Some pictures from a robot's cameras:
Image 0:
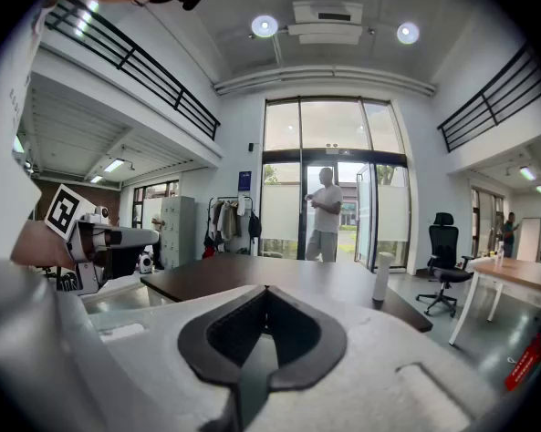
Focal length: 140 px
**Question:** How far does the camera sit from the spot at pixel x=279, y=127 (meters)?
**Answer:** About 3.07 metres.

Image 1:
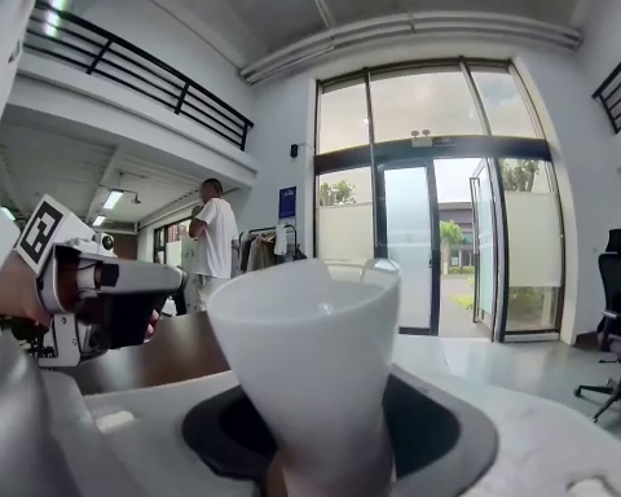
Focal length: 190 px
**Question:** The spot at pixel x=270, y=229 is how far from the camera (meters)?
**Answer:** About 2.72 metres.

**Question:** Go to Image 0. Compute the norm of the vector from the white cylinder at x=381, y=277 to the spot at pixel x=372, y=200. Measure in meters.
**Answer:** About 2.74 metres.

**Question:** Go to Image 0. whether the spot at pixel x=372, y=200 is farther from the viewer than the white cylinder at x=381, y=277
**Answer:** Yep.

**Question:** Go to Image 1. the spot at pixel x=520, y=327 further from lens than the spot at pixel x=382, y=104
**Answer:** Nope.

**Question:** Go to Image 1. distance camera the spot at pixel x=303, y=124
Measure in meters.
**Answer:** About 2.80 metres.

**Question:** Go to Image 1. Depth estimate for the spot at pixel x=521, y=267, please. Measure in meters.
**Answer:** About 1.53 metres.

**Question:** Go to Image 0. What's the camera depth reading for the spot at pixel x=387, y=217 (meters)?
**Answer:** About 2.44 metres.

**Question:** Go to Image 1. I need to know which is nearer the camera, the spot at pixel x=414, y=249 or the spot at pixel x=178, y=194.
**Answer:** The spot at pixel x=414, y=249.

